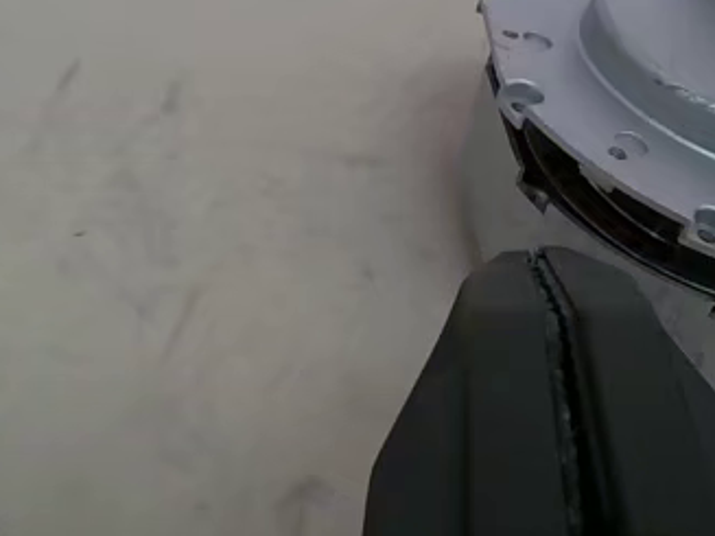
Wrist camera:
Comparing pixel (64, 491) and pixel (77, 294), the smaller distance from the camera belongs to pixel (64, 491).
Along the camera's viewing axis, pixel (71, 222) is sixteen centimetres out.
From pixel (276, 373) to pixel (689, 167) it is seven centimetres.
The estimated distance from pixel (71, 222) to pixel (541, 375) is twelve centimetres.
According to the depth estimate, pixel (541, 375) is seven centimetres from the camera.
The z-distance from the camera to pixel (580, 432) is six centimetres.
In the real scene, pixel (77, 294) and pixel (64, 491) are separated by four centimetres, point to point.
